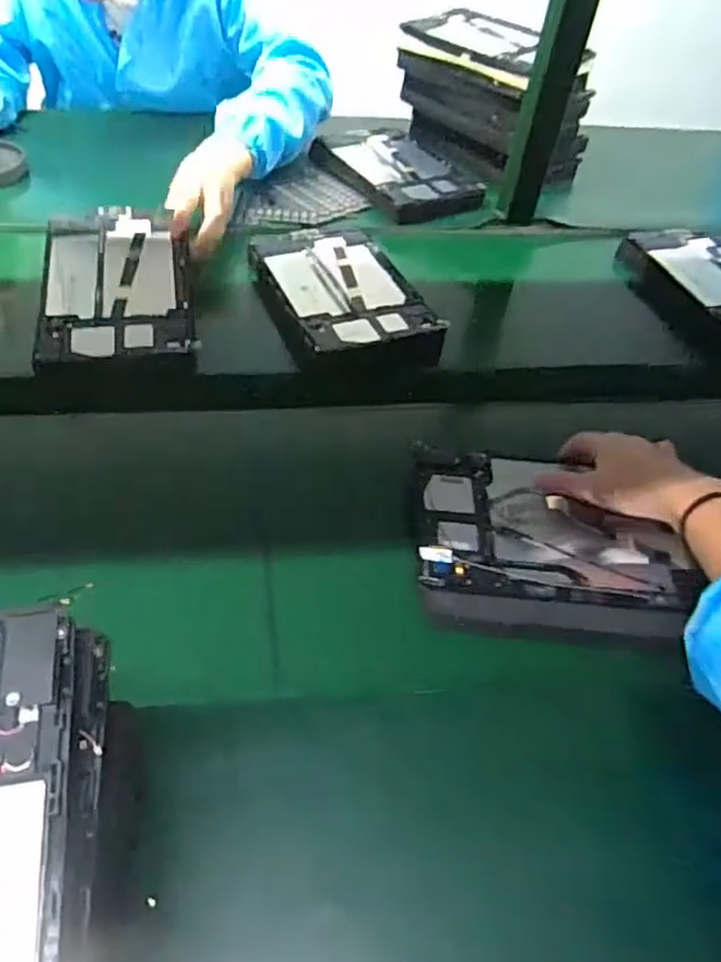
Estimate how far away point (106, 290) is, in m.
0.714
